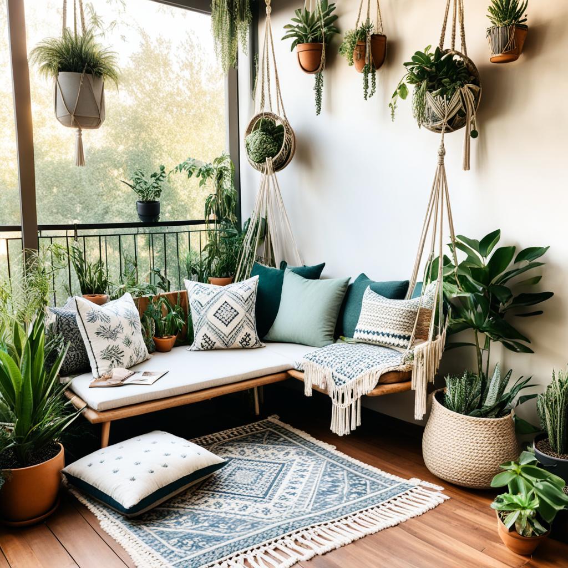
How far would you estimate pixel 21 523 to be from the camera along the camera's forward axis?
2.26 m

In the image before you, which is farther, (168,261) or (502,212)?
(168,261)

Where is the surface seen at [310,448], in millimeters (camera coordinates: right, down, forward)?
(142, 889, 2996)

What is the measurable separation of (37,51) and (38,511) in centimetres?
246

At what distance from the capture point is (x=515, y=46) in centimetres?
255

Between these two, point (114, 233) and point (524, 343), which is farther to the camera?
point (114, 233)

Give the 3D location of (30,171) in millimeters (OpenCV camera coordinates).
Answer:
(-1489, -662, 3254)

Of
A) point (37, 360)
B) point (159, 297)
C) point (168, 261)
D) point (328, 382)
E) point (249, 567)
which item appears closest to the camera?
point (249, 567)

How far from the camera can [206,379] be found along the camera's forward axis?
2881 millimetres

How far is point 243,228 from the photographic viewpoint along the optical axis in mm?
4113

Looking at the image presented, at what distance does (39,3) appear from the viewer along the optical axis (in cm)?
338

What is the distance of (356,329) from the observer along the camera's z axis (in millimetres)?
3127

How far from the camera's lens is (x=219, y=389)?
2.91 metres

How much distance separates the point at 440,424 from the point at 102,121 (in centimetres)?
259

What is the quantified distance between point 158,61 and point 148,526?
9.99ft

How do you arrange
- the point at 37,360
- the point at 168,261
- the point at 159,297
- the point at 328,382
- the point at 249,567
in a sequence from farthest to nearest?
the point at 168,261
the point at 159,297
the point at 328,382
the point at 37,360
the point at 249,567

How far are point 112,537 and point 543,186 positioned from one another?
8.02ft

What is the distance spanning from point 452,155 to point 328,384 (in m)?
1.40

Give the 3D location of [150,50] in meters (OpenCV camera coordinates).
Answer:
(-0.93, -1.61, 3.84)

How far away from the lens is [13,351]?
8.26 ft

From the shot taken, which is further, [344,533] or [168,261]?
[168,261]

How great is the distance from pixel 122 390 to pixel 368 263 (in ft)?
5.57

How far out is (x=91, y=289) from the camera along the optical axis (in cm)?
338
